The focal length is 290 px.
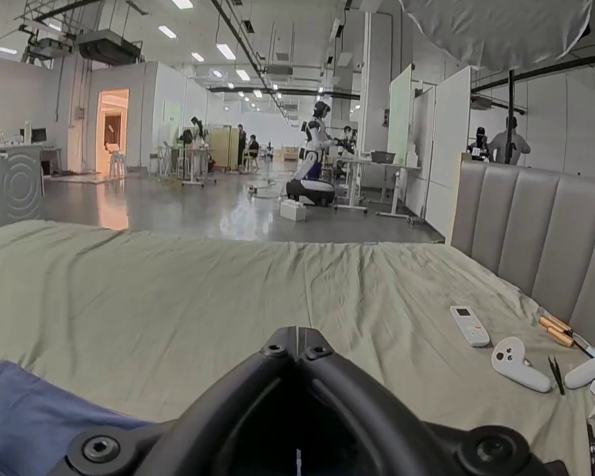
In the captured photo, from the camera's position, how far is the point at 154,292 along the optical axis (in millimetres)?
609

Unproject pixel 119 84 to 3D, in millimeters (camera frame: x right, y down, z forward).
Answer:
(-4719, -3875, 5811)

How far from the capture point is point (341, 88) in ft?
22.050

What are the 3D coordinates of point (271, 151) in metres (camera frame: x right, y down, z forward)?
(-0.671, -2.163, 6.941)

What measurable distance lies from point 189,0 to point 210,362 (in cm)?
549.3

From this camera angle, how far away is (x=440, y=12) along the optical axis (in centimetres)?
82.1

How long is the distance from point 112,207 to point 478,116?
9767 millimetres

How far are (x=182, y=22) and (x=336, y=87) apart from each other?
453.8 centimetres

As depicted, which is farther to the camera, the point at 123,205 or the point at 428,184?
the point at 123,205

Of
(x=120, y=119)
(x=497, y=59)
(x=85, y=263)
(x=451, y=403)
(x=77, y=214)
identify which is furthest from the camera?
(x=120, y=119)

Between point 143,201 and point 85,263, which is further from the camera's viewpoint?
point 143,201

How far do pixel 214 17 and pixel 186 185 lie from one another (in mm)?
4411

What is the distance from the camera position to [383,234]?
3017 millimetres

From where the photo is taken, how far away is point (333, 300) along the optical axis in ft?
2.145

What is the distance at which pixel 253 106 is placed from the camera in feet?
22.709

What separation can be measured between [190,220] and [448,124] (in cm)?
309.5

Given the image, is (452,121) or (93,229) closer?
(93,229)

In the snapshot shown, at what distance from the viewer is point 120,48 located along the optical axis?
196.11 inches

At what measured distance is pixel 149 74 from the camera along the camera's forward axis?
5.814 metres

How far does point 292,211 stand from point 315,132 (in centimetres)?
133.0

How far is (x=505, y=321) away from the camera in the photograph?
0.534 m

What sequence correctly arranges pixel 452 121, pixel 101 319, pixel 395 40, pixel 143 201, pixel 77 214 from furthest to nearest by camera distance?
pixel 395 40 > pixel 143 201 > pixel 77 214 > pixel 452 121 > pixel 101 319

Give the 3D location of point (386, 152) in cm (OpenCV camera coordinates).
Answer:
(122.0, -115.0, 366.1)
